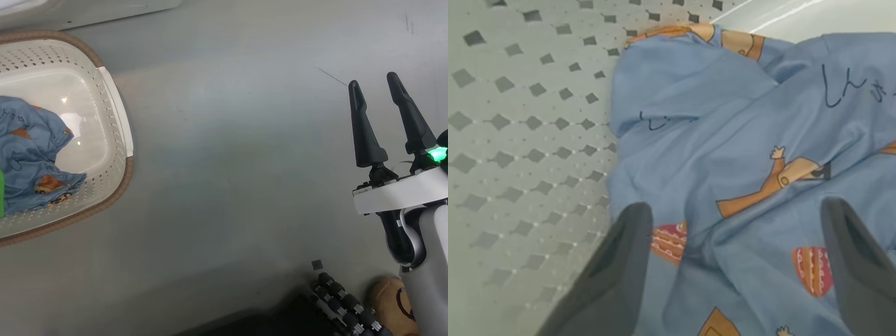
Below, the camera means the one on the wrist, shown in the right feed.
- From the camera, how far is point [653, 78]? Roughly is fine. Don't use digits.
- One hundred forty-six millimetres
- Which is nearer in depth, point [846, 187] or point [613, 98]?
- Point [846, 187]
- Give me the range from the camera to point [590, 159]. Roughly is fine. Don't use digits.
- One hundred fifty-seven millimetres
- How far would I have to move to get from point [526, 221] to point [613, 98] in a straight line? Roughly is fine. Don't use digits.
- Forty-nine millimetres
